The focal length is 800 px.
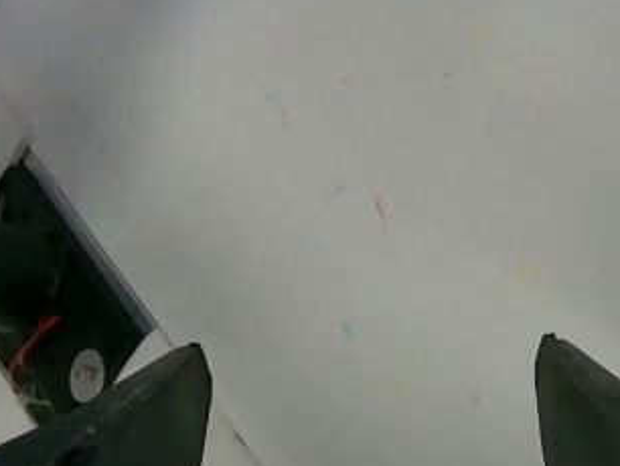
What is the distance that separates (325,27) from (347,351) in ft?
0.541

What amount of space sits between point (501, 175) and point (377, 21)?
0.364 feet

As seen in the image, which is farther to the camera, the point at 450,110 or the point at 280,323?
the point at 280,323

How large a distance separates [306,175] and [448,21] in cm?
9.7

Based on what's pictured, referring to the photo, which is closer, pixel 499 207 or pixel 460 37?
pixel 499 207

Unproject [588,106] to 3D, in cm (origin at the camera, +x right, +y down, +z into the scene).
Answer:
(10.7, -4.9, 29.9)

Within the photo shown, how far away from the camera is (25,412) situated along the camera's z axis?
19.34 inches

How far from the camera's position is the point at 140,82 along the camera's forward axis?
498 mm

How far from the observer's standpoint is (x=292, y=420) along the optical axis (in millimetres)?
356

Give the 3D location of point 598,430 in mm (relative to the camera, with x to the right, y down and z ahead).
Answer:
(37, 26, 99)

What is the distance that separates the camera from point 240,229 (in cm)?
40.9

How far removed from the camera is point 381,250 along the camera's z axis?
34.7 cm

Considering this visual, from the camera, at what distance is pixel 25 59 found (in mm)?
595

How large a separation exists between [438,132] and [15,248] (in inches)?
10.02

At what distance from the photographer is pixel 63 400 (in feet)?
1.514

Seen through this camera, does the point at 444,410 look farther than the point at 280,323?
No

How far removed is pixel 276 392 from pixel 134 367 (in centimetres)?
9.8

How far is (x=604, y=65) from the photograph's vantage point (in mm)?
299

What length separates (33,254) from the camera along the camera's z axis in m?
0.472

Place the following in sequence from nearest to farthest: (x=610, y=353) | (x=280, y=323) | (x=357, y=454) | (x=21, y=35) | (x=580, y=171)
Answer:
(x=610, y=353) < (x=580, y=171) < (x=357, y=454) < (x=280, y=323) < (x=21, y=35)

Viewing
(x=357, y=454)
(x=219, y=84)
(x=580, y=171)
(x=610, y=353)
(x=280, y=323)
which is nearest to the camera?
(x=610, y=353)

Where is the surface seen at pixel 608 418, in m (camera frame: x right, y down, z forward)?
(0.038, 0.024, 0.098)

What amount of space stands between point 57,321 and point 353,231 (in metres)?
0.210
